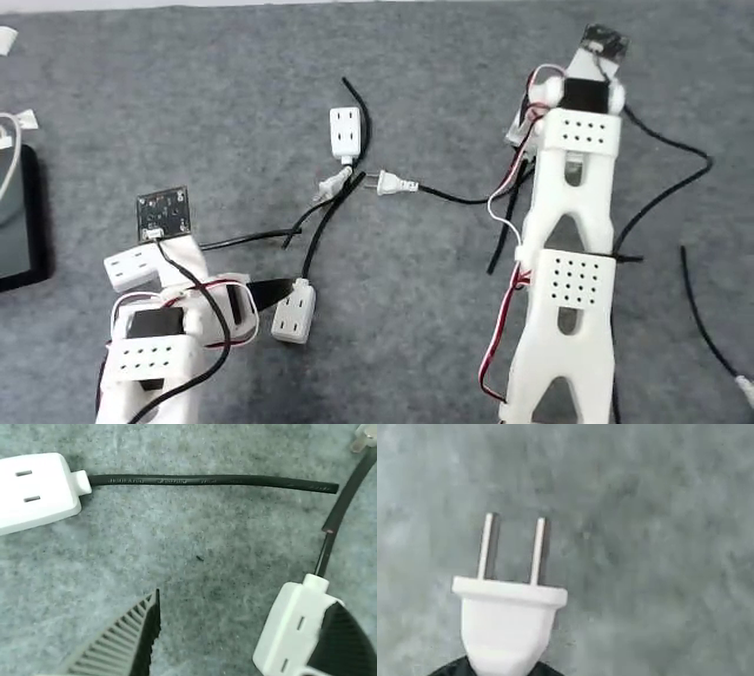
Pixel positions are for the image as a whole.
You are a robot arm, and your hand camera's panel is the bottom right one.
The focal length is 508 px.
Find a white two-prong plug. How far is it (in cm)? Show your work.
Position in the image: (506, 618)
Edges: (462, 640), (553, 626)
Size in the image = √((553 - 462)² + (640 - 626)²) = 92 px
True size ≈ 2.1 cm
Distance = focal length · true size / size in the image = 508 · 2.1 / 92 = 11.6 cm
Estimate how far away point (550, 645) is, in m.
0.144
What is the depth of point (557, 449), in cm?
13.3
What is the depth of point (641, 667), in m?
0.142
